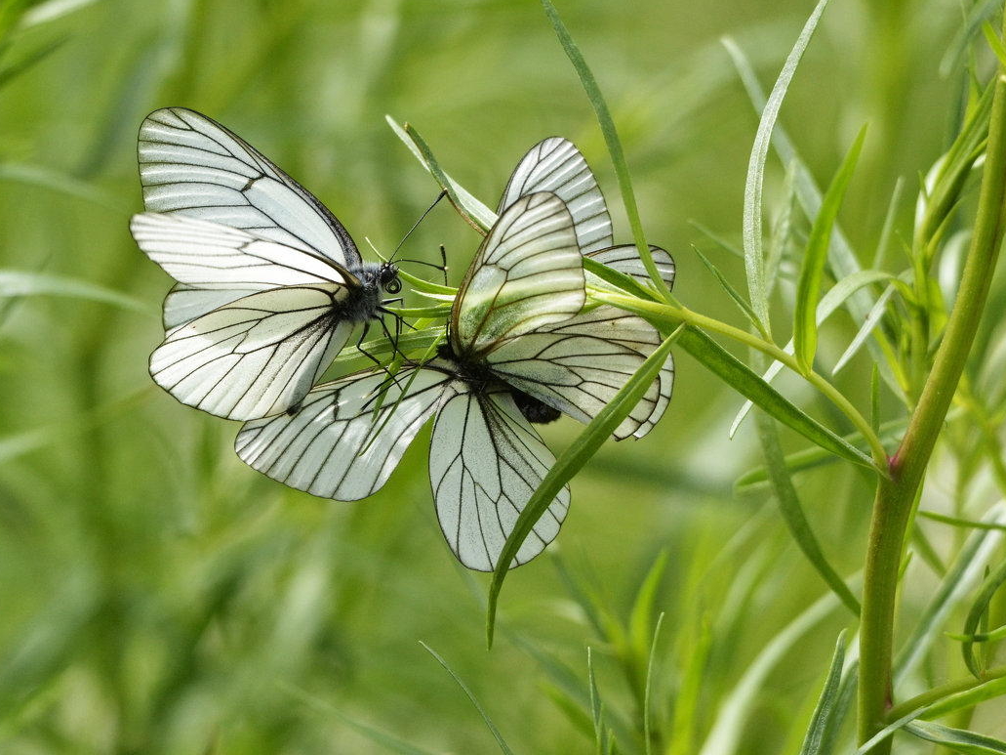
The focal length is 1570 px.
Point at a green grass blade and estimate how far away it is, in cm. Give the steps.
Location: (577, 463)
Opposite edges: (487, 644), (679, 327)
Apparent span = √((679 − 487)² + (644 − 327)²) = 371 px
Real span ≈ 4.9 cm
Distance from the camera = focal length × real span / apparent span = 1570 × 4.9 / 371 = 20.7 cm
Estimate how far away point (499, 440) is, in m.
0.257
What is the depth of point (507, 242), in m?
0.219
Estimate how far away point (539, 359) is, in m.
0.245
